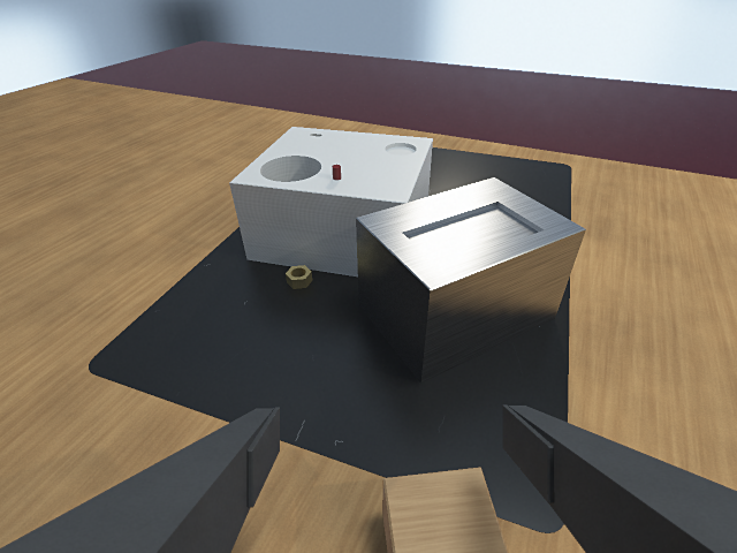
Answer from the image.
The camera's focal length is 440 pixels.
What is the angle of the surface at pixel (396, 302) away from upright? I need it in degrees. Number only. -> 0
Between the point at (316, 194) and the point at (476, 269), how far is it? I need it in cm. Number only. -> 12.3
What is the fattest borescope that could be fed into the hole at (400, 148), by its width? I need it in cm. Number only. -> 2.4
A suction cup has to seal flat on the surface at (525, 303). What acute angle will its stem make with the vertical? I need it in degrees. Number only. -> 90
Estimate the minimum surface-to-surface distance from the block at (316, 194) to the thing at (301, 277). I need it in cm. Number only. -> 0.6
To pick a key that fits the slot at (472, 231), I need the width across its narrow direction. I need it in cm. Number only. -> 3.7
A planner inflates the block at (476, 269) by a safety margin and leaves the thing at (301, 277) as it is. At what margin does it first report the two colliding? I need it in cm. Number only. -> 4.2
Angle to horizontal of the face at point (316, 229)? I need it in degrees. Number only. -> 90
